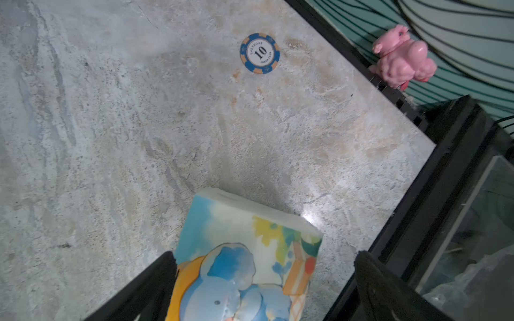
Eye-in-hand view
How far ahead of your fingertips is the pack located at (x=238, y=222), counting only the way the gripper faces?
The remaining forward travel before the fingers are even with the pack located at (x=238, y=222) is 2.9 cm.
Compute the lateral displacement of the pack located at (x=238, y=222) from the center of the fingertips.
The TCP must translate sideways to align with the pack located at (x=238, y=222), by 1.6 cm left.
